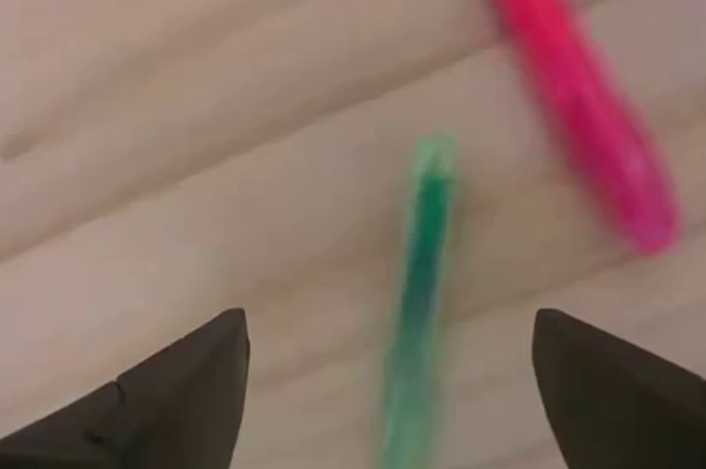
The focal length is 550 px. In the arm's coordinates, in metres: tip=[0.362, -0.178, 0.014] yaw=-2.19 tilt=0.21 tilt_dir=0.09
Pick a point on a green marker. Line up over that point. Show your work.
Green marker: at (419, 313)
Going straight down, the gripper lands at: (398, 301)
Offset right in the picture ~ 0.005 m
Offset up in the picture ~ -0.003 m
Picture right, in the arm's axes = (cos(yaw), sin(yaw)) = (cos(-2.19), sin(-2.19)) = (-0.580, -0.814)
Picture up, in the arm's axes = (-sin(yaw), cos(yaw)) = (0.814, -0.580)
Move = offset right * picture right + offset up * picture up = 0.005 * (-0.580, -0.814) + (-0.003) * (0.814, -0.580) = (-0.005, -0.002) m
Target = tip + move = (0.362, -0.178) + (-0.005, -0.002) = (0.357, -0.180) m
Distance to move = sqrt((-0.005)**2 + (-0.002)**2) = 0.005 m
Lined up before the move (within 0.02 m)? 0.005 < 0.02, so yes
